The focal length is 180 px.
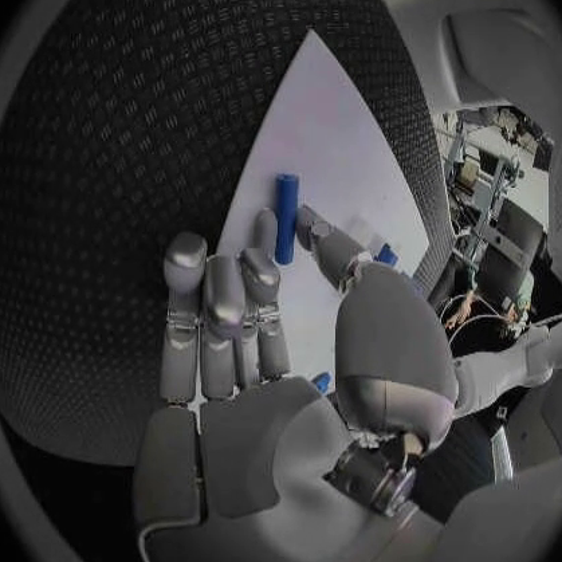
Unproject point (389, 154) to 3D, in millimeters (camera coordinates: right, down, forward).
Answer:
(108, -101, 143)

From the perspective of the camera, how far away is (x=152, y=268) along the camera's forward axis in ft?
0.342

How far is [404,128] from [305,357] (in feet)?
0.864

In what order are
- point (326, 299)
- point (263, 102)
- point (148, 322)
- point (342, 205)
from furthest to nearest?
point (326, 299)
point (342, 205)
point (148, 322)
point (263, 102)

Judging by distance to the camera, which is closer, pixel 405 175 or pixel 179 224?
pixel 179 224

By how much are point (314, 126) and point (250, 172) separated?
0.052 meters

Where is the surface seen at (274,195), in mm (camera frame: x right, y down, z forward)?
(-5, -47, 117)

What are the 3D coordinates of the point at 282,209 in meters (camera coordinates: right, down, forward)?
(0.001, -0.036, 0.111)

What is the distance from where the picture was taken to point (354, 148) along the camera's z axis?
0.408ft

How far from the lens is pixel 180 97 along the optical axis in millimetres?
67

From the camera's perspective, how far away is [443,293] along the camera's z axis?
3.353 feet

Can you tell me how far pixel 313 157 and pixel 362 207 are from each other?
0.243 feet

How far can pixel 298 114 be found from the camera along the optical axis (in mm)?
96

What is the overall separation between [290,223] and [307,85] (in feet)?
0.249

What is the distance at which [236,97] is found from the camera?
0.079m

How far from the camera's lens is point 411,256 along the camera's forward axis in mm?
277

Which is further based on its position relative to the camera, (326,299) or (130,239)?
(326,299)

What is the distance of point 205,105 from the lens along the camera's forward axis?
0.075m

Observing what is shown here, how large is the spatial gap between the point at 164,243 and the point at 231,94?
0.269 feet

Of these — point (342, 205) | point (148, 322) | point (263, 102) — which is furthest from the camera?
point (342, 205)

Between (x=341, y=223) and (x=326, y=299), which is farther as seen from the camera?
(x=326, y=299)

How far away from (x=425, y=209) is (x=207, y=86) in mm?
327

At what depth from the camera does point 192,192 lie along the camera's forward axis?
96 millimetres
